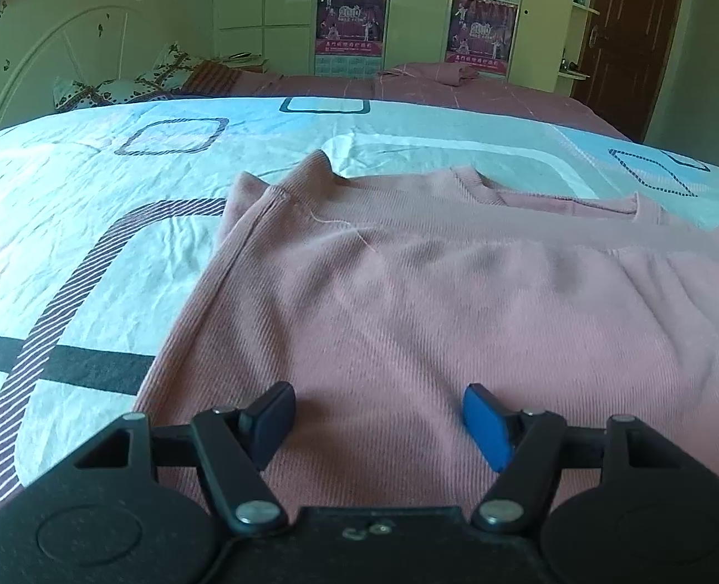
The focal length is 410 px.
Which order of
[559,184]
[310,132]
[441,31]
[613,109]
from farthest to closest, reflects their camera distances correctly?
[613,109], [441,31], [310,132], [559,184]

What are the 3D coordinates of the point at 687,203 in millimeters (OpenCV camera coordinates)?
(379, -106, 361)

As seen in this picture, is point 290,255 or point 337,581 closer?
point 337,581

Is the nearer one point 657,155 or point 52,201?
point 52,201

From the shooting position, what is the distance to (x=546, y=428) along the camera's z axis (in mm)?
89

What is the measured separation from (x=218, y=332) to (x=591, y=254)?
0.725 feet

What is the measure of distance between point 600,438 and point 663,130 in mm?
3812

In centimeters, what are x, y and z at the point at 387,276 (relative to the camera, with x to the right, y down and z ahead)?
(1.5, -0.8, 21.7)

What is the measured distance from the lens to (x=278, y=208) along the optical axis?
0.23 meters

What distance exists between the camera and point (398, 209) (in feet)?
0.89

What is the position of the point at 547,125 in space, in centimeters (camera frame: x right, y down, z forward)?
(25.0, -22.5, 48.2)

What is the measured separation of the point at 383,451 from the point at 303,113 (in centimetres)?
39.9

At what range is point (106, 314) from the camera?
192mm

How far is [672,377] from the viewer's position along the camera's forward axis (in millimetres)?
155

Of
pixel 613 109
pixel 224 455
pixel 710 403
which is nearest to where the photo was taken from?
pixel 224 455

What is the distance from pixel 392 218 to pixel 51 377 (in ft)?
0.72

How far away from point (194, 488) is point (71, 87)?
4.187 feet

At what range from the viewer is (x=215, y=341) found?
6.55 inches

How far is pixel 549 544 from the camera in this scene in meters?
0.05

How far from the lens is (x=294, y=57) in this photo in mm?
2102

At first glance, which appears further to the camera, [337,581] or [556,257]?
[556,257]

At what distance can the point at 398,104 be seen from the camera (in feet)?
1.59

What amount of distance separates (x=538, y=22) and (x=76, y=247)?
8.548ft
